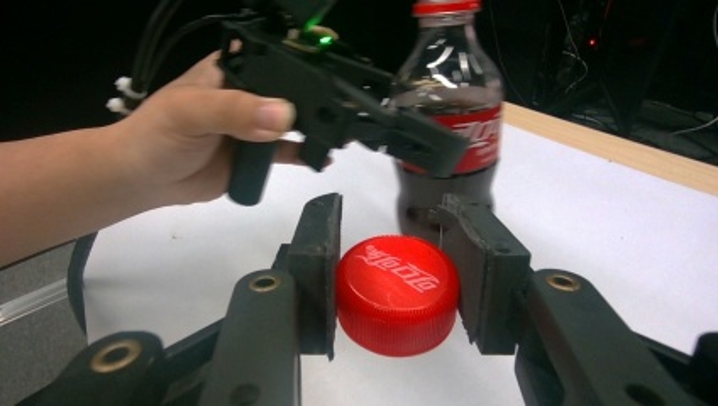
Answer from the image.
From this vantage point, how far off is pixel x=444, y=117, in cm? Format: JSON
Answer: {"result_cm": 18.6}
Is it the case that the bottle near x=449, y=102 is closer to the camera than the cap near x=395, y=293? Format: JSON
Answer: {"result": false}
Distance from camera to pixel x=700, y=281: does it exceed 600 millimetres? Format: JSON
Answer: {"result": false}
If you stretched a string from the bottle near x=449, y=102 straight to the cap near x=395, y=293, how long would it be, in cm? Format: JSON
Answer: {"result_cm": 13.1}
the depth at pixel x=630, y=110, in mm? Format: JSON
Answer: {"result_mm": 1390}
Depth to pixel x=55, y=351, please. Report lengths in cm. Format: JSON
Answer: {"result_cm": 104.7}
